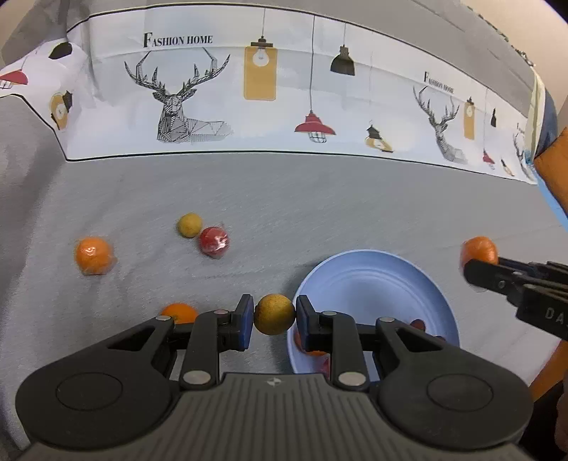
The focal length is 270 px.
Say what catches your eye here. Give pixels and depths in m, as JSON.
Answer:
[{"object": "small yellow-brown fruit", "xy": [274, 314], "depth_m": 0.140}, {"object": "light blue bowl", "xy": [373, 284], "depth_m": 0.280}, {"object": "red fruit", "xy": [214, 242], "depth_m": 0.261}, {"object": "yellow fruit", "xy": [190, 224], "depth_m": 0.274}, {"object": "grey tablecloth", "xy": [320, 199], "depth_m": 0.358}]

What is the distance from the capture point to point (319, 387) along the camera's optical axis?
2.26 inches

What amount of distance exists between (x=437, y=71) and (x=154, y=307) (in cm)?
76.4

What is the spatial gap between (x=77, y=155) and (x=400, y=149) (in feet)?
1.980

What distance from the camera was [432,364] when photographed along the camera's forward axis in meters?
0.059

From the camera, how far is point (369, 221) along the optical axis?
1.143 feet

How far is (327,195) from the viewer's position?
0.364 metres

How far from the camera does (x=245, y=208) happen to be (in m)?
0.325

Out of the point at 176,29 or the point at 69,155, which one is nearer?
the point at 69,155

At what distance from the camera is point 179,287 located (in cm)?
24.6

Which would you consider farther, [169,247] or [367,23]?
[367,23]

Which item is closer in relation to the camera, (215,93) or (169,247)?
(169,247)

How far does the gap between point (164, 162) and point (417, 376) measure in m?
0.381

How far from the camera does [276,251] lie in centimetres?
29.3

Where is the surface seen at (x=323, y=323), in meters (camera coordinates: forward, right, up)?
(0.105, 0.020, -0.037)

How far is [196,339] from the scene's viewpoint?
0.080m

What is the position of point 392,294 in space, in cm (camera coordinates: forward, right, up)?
(27.7, 13.2, -6.6)

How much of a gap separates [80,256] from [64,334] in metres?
0.081
